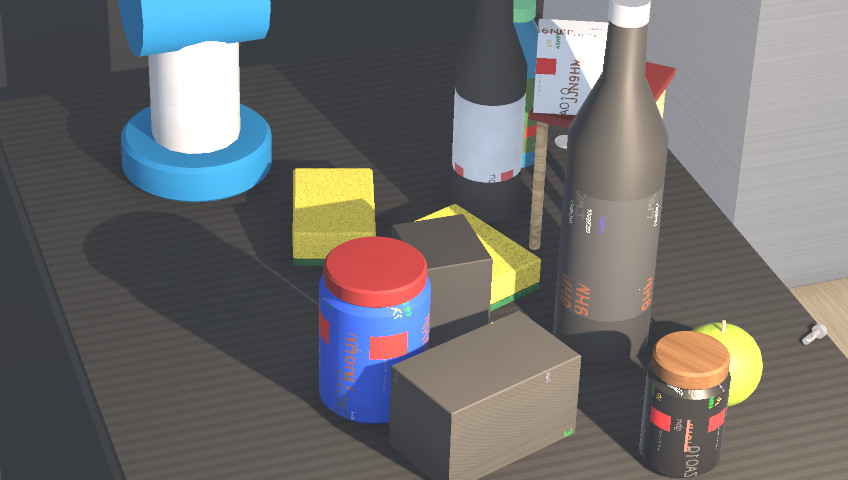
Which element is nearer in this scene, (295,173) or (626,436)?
(626,436)

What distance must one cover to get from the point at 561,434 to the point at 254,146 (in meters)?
0.44

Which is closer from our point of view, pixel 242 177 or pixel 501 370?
pixel 501 370

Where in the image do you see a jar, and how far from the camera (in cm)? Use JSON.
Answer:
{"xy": [685, 404], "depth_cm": 156.9}

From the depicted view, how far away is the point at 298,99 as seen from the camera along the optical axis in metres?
2.07

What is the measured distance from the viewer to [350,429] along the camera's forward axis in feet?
5.41

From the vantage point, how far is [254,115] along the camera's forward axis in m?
1.97

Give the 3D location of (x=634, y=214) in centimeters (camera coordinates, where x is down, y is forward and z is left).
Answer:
(-1.9, 165.7, -15.9)

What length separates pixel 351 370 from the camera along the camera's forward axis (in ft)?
5.33

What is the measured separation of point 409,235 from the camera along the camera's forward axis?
1.70 meters

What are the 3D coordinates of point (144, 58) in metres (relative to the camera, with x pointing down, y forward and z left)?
(-0.178, 2.159, 0.274)

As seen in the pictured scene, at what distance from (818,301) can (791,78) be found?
355mm

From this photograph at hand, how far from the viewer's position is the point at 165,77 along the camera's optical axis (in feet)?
6.16

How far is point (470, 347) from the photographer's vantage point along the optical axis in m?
1.62

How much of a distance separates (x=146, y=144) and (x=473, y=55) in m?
0.31

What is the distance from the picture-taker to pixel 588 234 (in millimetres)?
1670

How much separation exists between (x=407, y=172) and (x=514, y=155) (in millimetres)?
129

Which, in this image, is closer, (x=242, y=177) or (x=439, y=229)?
(x=439, y=229)

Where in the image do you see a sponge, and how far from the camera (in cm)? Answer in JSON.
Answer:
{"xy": [330, 210], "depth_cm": 184.5}
